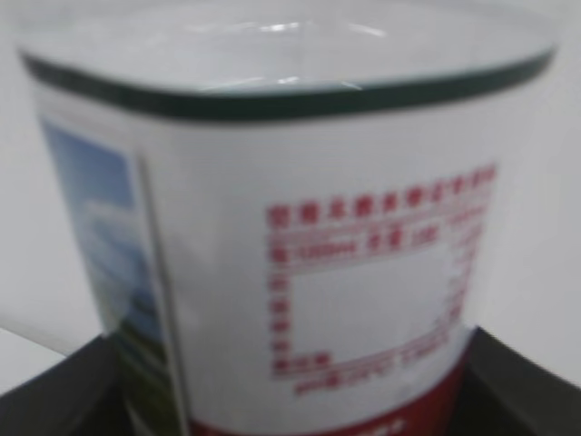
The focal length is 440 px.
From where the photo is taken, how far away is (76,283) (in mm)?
438

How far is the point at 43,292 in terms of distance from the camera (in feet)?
1.479

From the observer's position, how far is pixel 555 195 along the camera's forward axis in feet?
0.983

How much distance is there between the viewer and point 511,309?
0.333 metres

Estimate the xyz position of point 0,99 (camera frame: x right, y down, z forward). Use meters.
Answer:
(-0.239, -0.084, 0.368)

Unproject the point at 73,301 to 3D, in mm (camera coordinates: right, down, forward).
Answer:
(-217, 99, 446)

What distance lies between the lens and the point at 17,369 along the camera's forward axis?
15.96 inches

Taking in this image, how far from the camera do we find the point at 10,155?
391mm

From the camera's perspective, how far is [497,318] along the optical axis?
33.9cm

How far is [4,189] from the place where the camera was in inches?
16.06

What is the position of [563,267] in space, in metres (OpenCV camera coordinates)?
(0.190, 0.046, 0.314)

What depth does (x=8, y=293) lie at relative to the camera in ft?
1.511

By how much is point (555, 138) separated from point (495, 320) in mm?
143

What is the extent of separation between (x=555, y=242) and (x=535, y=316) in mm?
60

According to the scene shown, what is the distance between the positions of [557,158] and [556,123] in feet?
0.077
